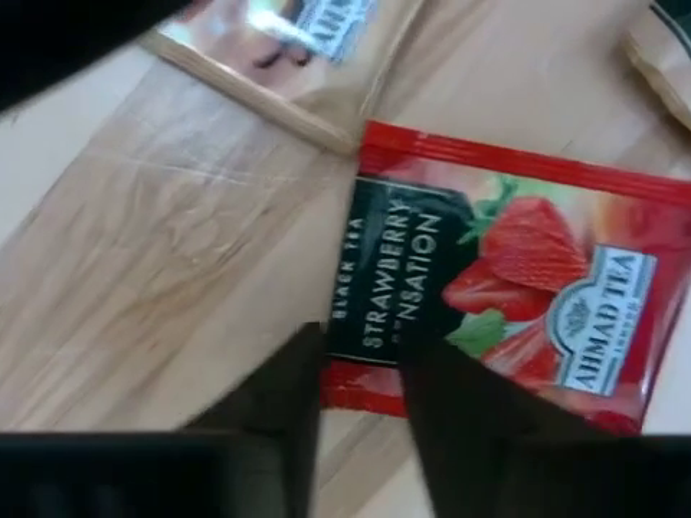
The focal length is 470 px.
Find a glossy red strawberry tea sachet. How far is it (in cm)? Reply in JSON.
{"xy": [523, 252], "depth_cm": 9.2}
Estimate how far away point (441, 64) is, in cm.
8.9
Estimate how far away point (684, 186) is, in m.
0.092
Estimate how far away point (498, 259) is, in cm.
9.3
